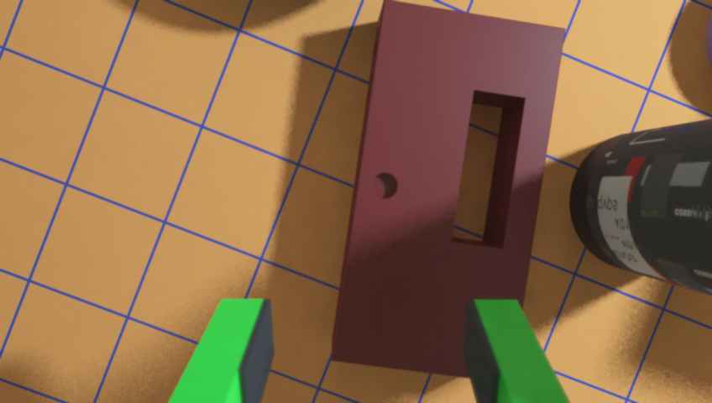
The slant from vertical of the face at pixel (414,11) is 90 deg.
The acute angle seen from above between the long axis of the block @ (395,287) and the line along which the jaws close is 82 deg.
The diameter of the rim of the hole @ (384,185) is 9mm.
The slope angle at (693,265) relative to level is 90 deg.
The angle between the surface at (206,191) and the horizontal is 0 deg.
